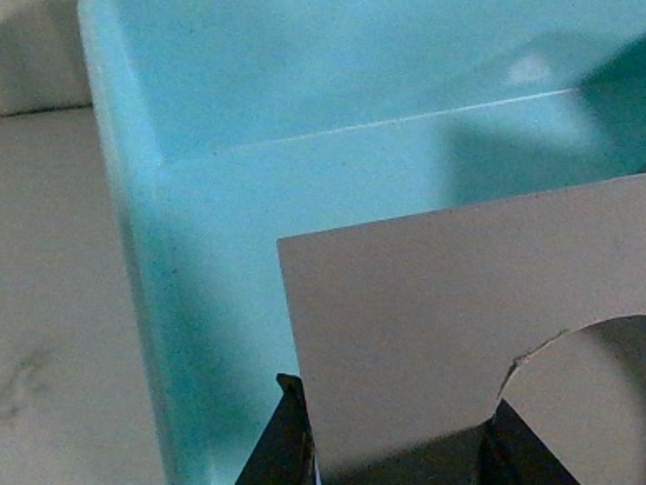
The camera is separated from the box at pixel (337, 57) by 10.9 inches.
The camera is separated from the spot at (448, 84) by 12.5 inches.
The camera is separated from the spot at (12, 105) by 11.6 inches.
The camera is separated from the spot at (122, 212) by 7.2 inches.
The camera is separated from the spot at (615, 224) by 3.6 inches.
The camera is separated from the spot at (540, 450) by 3.3 inches.
